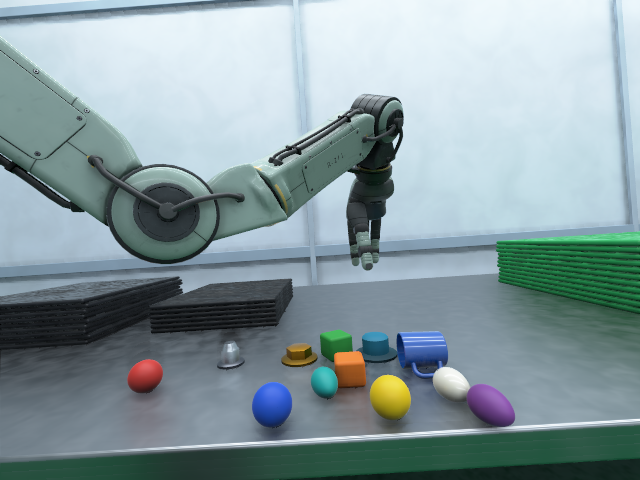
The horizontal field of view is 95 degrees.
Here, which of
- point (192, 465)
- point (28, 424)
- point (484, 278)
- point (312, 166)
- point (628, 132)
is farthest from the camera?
point (628, 132)

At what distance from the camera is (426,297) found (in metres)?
1.433

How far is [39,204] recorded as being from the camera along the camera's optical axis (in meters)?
2.180

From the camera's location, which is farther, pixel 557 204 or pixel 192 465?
pixel 557 204

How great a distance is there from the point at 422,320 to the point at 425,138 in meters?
1.556

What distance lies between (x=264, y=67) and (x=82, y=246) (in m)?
1.876

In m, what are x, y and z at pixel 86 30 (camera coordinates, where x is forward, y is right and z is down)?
(2.185, -1.726, -1.549)

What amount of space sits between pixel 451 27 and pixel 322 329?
7.783 ft

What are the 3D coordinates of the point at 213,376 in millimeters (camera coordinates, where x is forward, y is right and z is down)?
(704, -254, 325)

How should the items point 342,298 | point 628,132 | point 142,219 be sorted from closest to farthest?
point 142,219 < point 342,298 < point 628,132

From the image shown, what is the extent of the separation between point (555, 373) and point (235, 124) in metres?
2.215

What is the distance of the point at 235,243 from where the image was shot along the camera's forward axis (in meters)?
2.161

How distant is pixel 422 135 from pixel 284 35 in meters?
1.248

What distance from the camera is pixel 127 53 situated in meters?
2.180

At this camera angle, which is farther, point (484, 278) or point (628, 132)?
point (628, 132)

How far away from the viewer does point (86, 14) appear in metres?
2.186

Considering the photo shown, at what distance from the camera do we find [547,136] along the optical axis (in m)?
2.139

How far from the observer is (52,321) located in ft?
3.406

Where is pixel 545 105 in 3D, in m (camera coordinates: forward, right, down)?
(2.141, 1.633, -0.974)

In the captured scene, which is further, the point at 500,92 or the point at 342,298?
the point at 500,92

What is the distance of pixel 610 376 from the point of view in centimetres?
58.1

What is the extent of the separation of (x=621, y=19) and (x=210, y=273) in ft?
11.355

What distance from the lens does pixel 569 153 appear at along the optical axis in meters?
2.136
